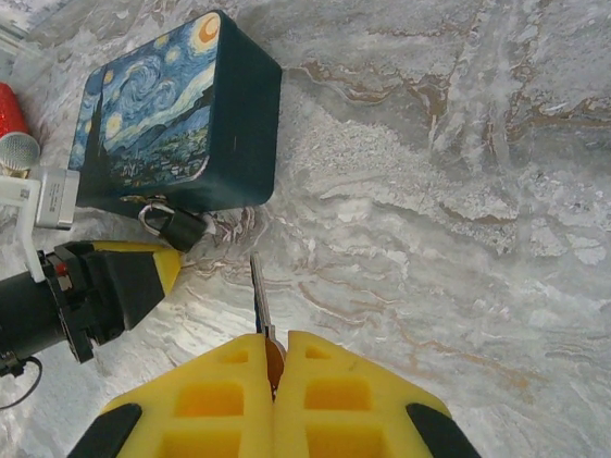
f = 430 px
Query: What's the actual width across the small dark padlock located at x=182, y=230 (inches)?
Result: 1.0 in or so.
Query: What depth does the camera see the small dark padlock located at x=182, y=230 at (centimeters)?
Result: I'd say 33.2 cm.
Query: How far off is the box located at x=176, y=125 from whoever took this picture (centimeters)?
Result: I'd estimate 29.1 cm.
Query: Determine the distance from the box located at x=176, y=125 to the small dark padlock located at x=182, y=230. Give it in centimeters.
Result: I'd say 8.5 cm.
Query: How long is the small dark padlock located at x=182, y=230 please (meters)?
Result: 0.050 m, roughly.
